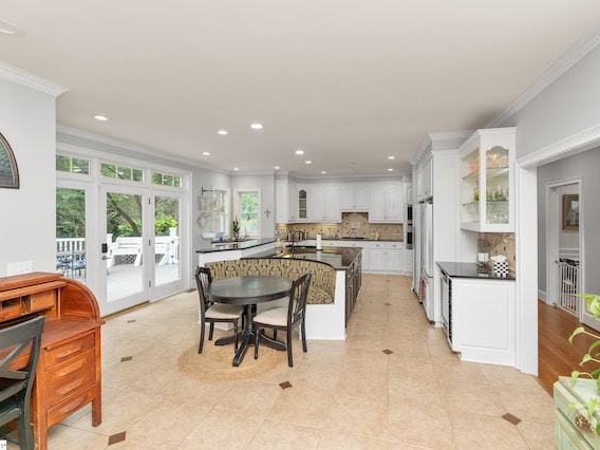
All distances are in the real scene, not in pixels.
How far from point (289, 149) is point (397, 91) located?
2667mm

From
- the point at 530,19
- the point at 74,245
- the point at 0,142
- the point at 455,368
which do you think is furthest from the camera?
the point at 74,245

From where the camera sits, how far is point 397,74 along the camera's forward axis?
2.41 metres

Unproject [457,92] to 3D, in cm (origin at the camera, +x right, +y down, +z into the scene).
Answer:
(146, -122, 274)

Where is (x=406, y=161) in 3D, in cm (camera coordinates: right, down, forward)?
(217, -130, 613)

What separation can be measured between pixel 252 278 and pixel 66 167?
9.57ft

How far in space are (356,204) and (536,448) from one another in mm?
6604

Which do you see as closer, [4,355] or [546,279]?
[4,355]

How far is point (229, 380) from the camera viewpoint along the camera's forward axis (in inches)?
112

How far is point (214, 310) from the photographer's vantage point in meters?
3.50

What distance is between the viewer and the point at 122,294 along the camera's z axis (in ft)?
16.5

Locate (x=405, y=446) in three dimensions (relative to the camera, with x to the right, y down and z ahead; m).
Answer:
(0.69, 1.44, 1.96)

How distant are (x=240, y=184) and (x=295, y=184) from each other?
4.76 feet

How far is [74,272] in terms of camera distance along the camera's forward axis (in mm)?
4372

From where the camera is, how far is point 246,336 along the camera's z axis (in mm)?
3446

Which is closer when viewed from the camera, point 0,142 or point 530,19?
point 530,19

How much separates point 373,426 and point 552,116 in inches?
108

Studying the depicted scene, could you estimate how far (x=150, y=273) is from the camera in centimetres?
549

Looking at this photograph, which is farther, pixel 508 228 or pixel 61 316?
pixel 508 228

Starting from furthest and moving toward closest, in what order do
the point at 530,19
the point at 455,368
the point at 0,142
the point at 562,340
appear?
the point at 562,340
the point at 455,368
the point at 0,142
the point at 530,19

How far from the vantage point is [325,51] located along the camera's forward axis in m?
2.10

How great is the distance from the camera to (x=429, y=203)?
14.0 feet

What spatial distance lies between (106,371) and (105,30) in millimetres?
2945
